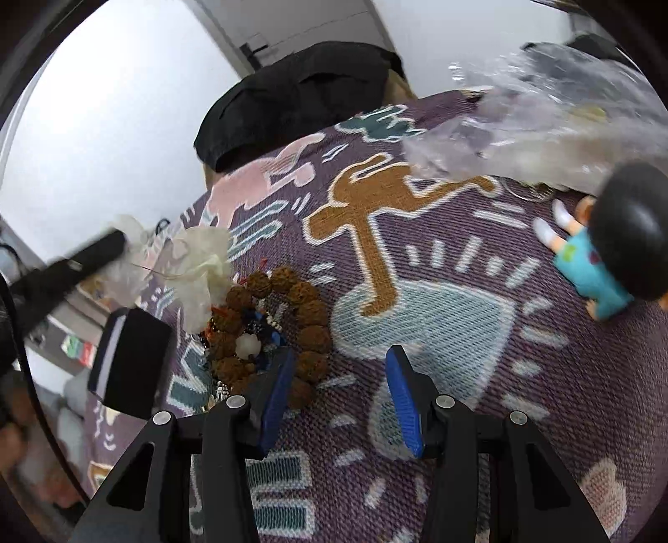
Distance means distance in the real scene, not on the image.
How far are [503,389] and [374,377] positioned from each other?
0.071 m

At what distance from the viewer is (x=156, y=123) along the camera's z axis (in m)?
1.046

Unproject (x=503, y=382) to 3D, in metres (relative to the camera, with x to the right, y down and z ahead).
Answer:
(0.083, 0.048, 0.104)

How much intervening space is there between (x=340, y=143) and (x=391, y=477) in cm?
35.6

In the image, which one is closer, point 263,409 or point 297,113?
point 263,409

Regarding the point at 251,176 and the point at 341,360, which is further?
the point at 251,176

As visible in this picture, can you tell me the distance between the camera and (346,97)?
0.390 m

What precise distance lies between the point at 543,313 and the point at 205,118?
73.2 centimetres

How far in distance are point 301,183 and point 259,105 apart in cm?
32.4

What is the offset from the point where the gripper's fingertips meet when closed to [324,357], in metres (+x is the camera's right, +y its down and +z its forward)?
(-0.009, 0.005, 0.021)

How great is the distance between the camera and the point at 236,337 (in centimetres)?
16.2

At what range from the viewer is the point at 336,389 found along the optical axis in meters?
0.142

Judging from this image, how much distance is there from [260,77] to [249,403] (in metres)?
0.637

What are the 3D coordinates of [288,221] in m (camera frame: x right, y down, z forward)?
(-0.051, -0.068, 0.255)

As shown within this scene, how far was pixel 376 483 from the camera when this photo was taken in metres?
0.103

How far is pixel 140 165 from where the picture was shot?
1204 mm

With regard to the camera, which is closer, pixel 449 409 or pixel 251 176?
pixel 449 409

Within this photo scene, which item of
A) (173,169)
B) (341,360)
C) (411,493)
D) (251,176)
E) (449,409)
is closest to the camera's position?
(449,409)

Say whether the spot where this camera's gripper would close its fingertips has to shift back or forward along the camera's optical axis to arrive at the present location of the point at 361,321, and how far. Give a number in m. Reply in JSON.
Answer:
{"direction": "forward", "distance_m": 0.031}

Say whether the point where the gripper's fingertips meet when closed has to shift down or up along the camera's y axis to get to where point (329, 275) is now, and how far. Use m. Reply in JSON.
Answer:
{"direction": "up", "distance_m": 0.045}

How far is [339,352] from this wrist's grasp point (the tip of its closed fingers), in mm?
26

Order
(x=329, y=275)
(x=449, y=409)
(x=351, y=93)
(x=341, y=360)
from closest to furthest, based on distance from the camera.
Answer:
(x=449, y=409)
(x=341, y=360)
(x=329, y=275)
(x=351, y=93)

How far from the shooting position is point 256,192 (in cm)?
33.8

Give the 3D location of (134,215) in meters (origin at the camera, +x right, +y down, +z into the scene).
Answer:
(-1.563, -0.551, 1.459)

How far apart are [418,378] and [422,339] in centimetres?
5.0

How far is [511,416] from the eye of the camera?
0.205 ft

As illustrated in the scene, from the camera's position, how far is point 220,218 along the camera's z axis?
0.345 meters
